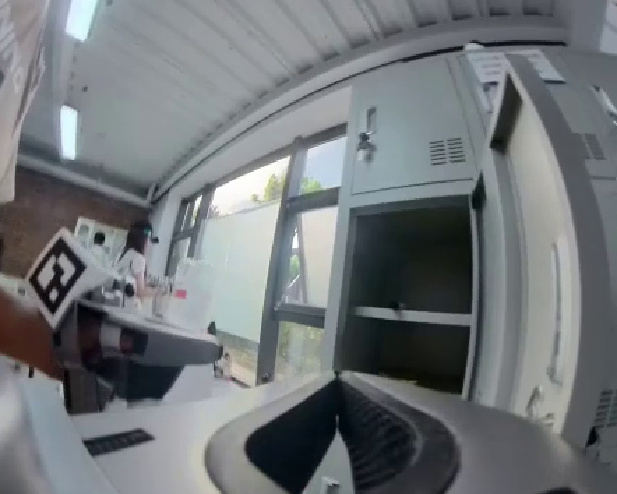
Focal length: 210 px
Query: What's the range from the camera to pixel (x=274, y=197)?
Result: 191.6 centimetres
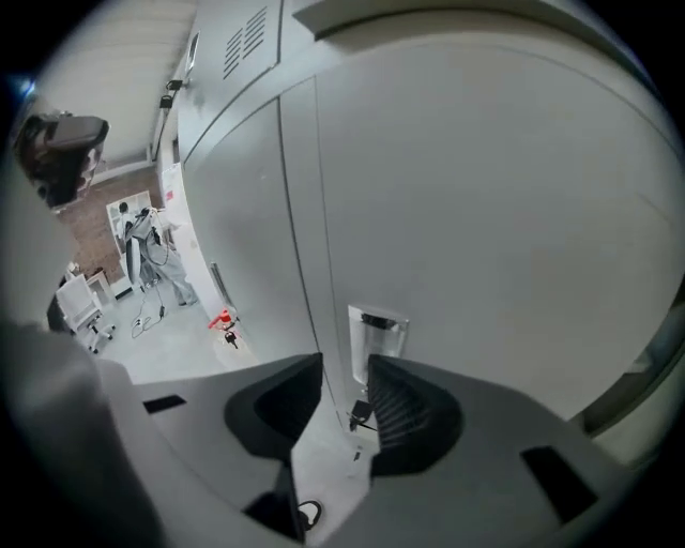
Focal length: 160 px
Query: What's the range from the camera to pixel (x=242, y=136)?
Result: 9.2 centimetres
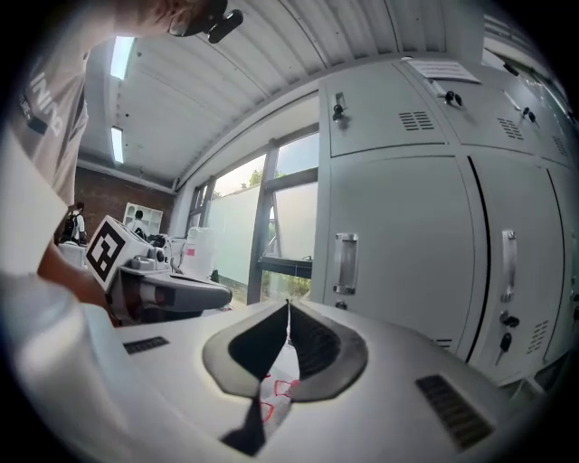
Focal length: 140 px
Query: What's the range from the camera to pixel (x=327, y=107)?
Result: 31.8 centimetres
